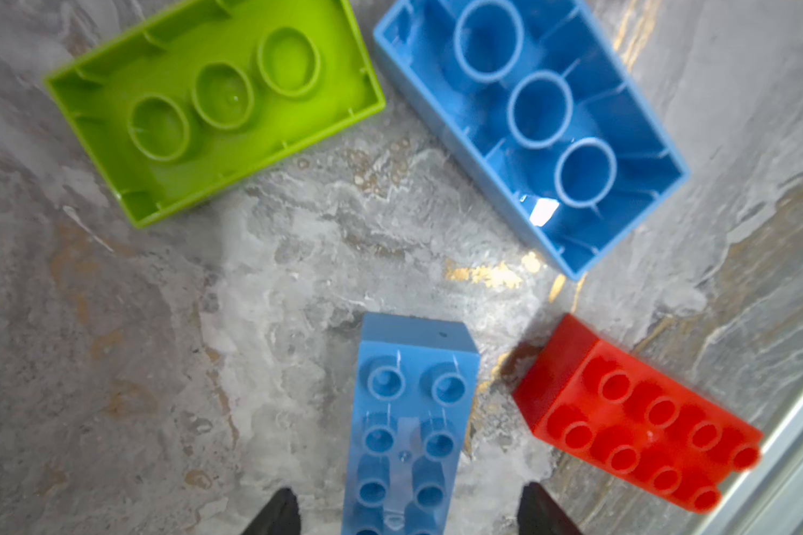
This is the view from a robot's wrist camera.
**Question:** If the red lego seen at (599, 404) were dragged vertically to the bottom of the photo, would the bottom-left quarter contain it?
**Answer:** no

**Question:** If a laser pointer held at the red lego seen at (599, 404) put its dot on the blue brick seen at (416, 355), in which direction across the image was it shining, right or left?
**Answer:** left

